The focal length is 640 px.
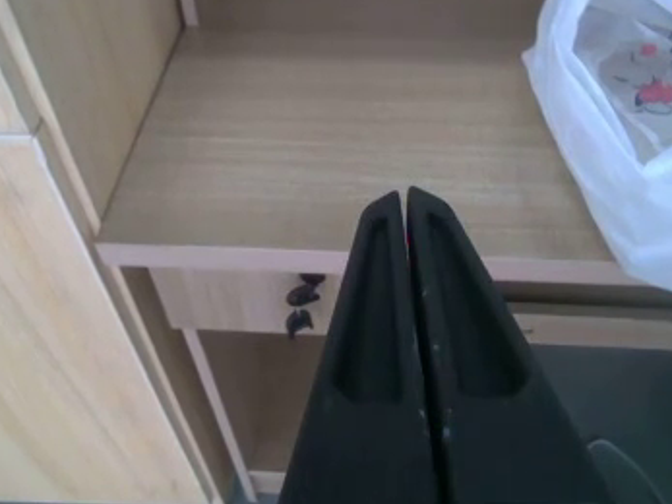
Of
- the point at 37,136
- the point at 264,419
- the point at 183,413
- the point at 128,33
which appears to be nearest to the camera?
the point at 37,136

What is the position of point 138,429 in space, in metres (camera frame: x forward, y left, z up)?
(0.669, 0.206, -0.186)

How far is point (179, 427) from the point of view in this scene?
682mm

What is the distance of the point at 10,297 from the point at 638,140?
0.53 m

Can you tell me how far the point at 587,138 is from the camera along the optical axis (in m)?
0.43

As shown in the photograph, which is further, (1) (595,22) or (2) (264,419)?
(2) (264,419)

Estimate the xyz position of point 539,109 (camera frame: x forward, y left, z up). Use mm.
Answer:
(553, -178, 124)

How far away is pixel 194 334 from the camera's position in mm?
579

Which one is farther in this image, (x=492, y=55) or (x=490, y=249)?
(x=492, y=55)

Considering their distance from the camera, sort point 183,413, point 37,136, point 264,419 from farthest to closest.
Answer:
point 264,419 > point 183,413 > point 37,136

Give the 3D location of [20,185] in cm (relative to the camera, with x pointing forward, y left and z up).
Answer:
(40.9, 20.3, 4.3)

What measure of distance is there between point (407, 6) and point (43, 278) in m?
0.43

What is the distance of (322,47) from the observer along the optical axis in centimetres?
60.3

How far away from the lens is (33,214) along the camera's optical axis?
1.408ft

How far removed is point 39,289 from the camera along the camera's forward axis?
490 millimetres

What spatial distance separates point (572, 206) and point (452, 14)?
0.26m

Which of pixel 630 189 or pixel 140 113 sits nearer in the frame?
pixel 630 189

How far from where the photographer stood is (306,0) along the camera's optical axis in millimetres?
651

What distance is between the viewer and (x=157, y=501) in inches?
32.36

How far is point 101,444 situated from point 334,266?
402mm

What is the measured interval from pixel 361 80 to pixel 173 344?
0.990 ft

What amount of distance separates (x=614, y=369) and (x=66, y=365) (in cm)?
84.2

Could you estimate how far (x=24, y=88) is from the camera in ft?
1.21
